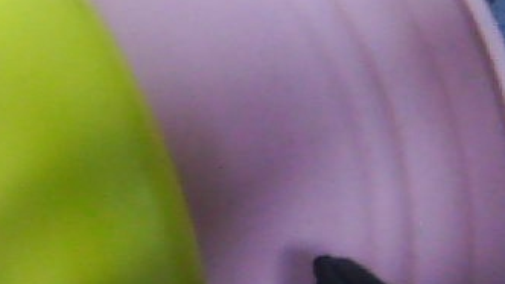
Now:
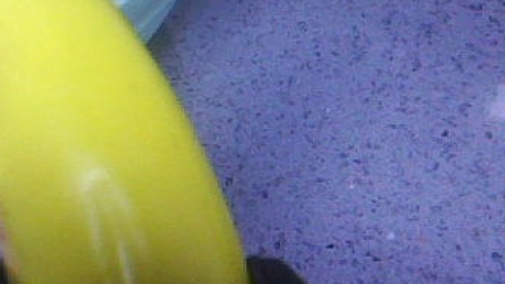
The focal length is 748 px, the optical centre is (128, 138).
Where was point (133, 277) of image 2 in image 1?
moved
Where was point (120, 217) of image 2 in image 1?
moved
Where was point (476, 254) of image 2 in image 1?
out of view
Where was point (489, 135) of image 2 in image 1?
out of view
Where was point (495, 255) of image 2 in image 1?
out of view
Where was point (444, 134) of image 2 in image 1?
out of view
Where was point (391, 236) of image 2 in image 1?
out of view
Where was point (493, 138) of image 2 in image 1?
out of view
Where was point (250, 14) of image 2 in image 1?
out of view
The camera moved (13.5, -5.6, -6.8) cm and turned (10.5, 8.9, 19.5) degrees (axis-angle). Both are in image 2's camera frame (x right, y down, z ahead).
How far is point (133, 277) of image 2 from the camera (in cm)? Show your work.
In image 1: it moved, so can't triangulate
Estimated depth ≈ 8.9 cm
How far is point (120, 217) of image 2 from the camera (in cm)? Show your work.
In image 1: it moved, so can't triangulate
Estimated depth ≈ 8.9 cm
